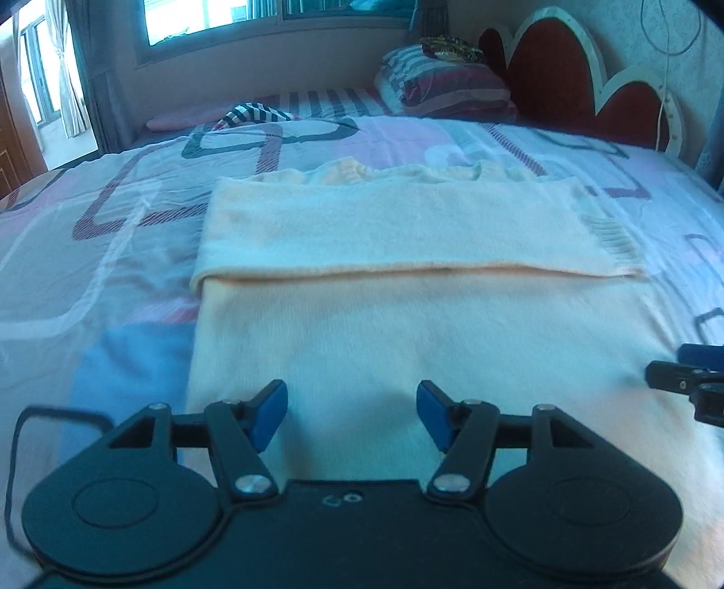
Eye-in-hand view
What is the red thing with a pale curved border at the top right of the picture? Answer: A headboard
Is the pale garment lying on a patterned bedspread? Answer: Yes, the pale garment is lying on a patterned bedspread.
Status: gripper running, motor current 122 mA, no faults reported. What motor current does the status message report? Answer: 122 mA
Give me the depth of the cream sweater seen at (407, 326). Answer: Approx. 19.1 centimeters.
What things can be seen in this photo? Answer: Bed, pale knitted garment, pillows, headboard, windows, curtains
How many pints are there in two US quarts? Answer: There are four pints in two US quarts.
